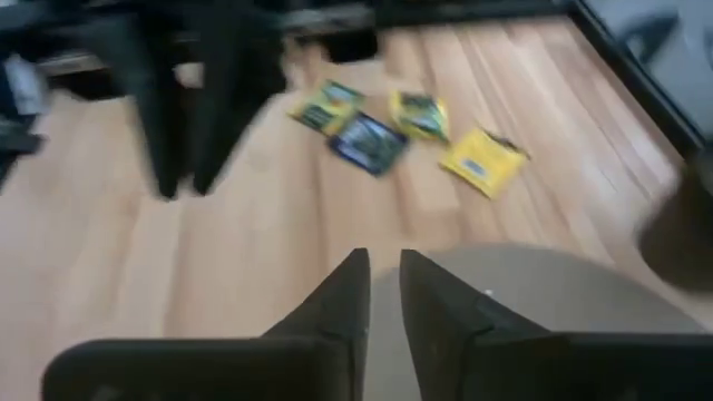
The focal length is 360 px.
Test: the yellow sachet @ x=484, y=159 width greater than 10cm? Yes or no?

No.

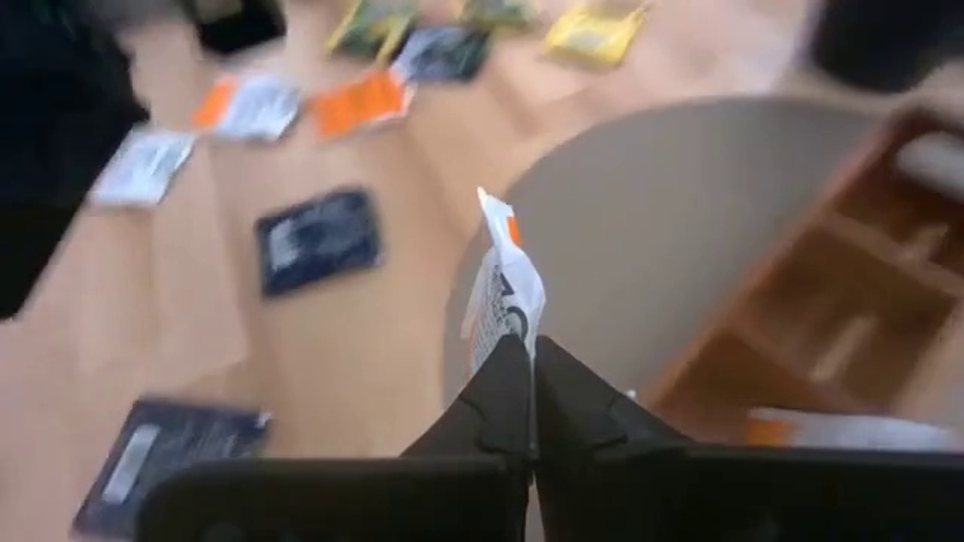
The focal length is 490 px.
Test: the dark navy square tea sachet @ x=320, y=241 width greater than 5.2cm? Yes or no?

Yes.

